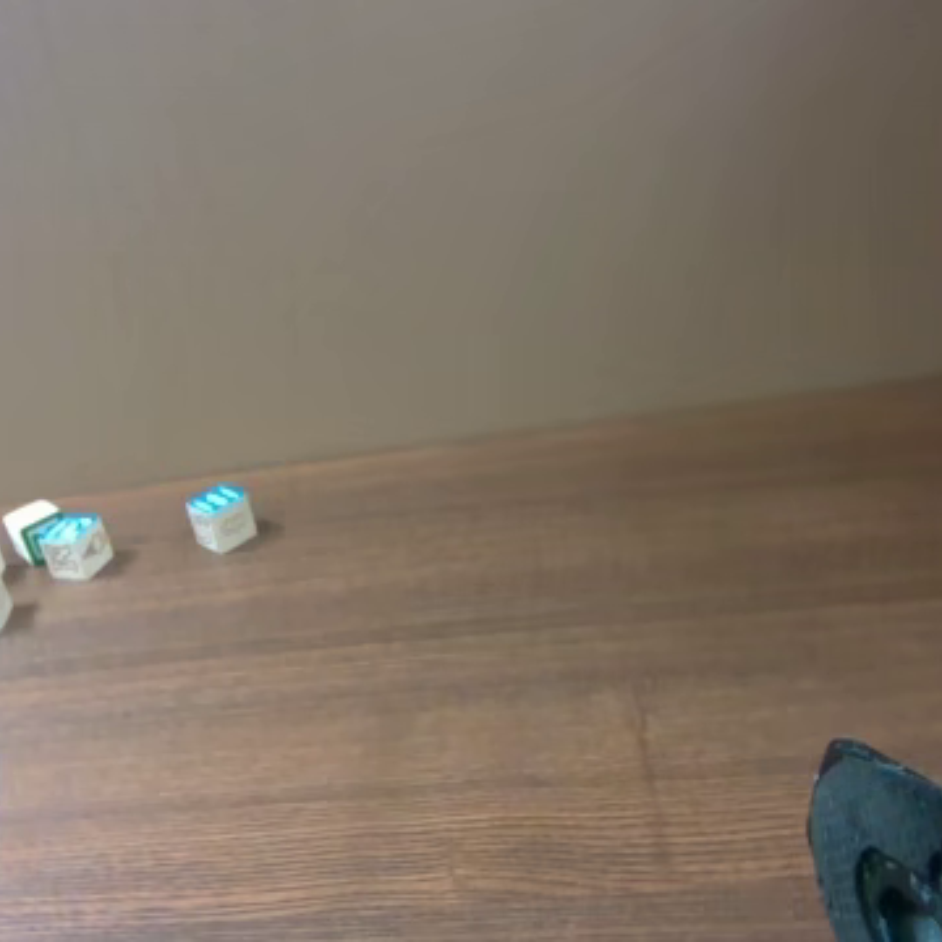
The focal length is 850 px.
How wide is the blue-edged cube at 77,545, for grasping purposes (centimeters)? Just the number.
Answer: 4.2
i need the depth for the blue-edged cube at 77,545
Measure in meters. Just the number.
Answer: 0.527
